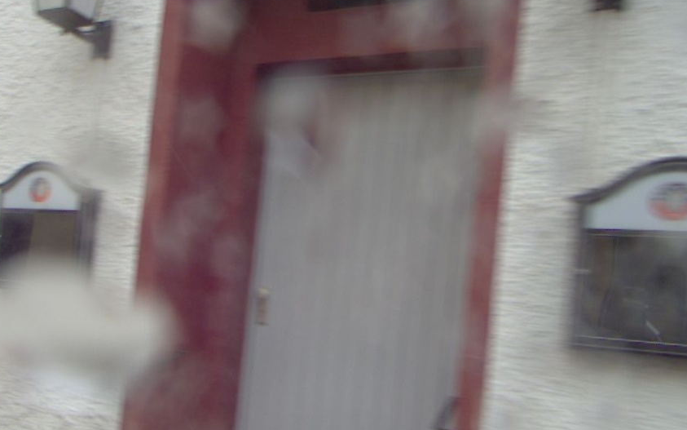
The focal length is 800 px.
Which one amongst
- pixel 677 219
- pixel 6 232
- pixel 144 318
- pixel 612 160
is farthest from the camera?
pixel 6 232

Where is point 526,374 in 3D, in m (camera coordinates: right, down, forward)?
(0.56, 0.48, 2.55)

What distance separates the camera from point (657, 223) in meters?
2.43

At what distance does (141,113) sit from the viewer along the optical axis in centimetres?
326

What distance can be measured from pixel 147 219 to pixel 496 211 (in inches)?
54.2

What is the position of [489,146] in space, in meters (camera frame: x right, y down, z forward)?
(0.47, -0.21, 2.77)

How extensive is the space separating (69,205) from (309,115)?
3.65 feet

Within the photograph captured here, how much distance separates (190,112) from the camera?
10.7ft

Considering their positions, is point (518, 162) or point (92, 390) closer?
point (518, 162)

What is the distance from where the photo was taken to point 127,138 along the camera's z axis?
10.8 feet

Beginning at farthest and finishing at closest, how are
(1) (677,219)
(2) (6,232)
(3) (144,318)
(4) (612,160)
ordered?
(2) (6,232), (3) (144,318), (4) (612,160), (1) (677,219)

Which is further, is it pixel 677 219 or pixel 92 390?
pixel 92 390

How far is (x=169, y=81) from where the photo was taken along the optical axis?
127 inches

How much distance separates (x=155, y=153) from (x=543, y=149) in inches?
58.0

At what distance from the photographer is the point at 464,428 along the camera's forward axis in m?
2.60

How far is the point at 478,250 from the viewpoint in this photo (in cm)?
319

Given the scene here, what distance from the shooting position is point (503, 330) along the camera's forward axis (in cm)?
260

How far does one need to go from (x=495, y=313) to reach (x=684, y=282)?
53 centimetres

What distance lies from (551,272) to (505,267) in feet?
0.44

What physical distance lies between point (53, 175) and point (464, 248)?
1.73 meters

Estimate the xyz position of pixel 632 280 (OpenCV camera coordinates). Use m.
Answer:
(0.83, 0.19, 2.45)

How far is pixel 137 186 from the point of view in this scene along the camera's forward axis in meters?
3.22
